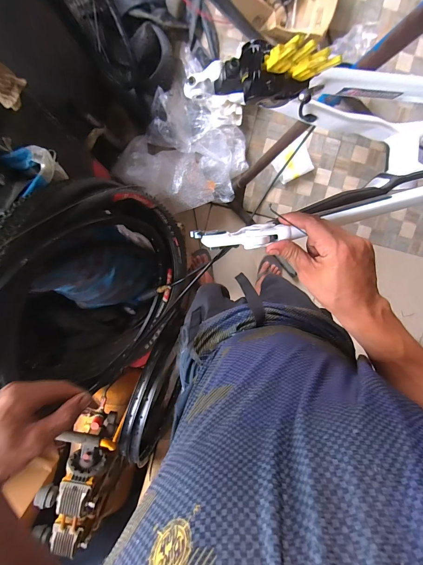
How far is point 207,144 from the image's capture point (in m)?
1.164

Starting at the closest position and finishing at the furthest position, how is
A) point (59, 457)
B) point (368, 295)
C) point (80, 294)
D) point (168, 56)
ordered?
point (368, 295)
point (80, 294)
point (168, 56)
point (59, 457)

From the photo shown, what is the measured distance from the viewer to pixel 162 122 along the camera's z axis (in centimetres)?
106.8

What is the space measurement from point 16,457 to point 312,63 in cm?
43.8

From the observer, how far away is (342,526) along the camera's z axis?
0.155 m

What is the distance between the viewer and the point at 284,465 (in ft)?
0.664

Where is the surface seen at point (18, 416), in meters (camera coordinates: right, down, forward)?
(-0.190, 0.132, 0.280)

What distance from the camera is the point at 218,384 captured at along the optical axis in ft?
1.110

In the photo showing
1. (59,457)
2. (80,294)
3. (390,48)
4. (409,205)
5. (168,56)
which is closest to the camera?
(409,205)

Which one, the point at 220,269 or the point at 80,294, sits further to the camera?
the point at 220,269

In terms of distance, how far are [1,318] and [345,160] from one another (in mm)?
1388

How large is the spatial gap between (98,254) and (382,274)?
4.348 ft

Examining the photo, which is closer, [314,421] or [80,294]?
[314,421]

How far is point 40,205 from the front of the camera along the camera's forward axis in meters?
0.557

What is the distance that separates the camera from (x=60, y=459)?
1.183 m

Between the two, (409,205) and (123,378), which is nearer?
(409,205)

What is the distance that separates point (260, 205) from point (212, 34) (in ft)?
2.372

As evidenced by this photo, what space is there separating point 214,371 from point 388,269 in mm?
1348

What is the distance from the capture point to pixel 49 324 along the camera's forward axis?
1047 mm

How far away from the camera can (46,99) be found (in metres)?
0.761

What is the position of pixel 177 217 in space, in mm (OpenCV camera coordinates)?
(-154, -298, 1299)

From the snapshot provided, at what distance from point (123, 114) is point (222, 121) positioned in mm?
425

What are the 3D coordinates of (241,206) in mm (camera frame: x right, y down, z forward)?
(132, -338, 1274)
